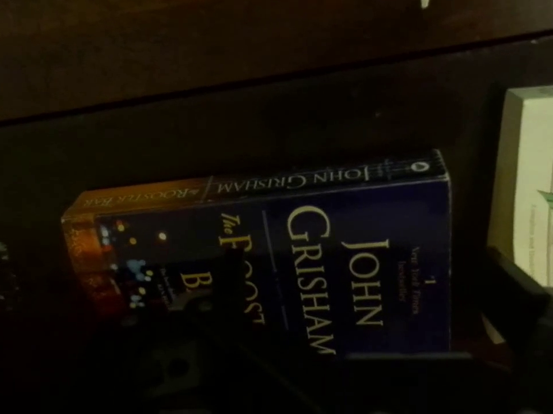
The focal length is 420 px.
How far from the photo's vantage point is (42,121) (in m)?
0.228

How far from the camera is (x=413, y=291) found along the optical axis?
0.188 meters

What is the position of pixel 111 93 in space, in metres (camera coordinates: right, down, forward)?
(-0.084, -0.058, 0.217)

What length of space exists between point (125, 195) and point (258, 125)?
0.246 feet

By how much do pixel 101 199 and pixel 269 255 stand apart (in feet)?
0.299

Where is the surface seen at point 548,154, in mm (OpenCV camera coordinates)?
(109, -21, 168)

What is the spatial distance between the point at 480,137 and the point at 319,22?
9.3 cm

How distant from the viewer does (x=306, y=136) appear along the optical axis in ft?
0.697

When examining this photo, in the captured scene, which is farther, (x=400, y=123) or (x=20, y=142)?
(x=20, y=142)

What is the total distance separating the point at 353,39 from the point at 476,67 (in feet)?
0.184

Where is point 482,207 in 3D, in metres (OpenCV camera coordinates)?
(0.105, 0.000, 0.216)

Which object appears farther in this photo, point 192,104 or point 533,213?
point 192,104

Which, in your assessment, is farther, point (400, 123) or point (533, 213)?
point (400, 123)

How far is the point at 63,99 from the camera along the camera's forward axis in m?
0.221

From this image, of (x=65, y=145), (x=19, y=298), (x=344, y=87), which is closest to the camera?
(x=344, y=87)

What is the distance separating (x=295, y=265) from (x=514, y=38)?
0.137m

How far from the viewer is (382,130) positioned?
8.13 inches

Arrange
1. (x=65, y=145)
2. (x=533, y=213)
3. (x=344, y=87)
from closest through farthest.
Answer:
(x=533, y=213), (x=344, y=87), (x=65, y=145)

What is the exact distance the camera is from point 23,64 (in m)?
0.216

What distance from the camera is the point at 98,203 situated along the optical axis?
20.6cm

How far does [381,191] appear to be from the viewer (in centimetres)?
16.9

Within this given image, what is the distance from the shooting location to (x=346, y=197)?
171mm

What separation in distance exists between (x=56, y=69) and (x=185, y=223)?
4.29 inches
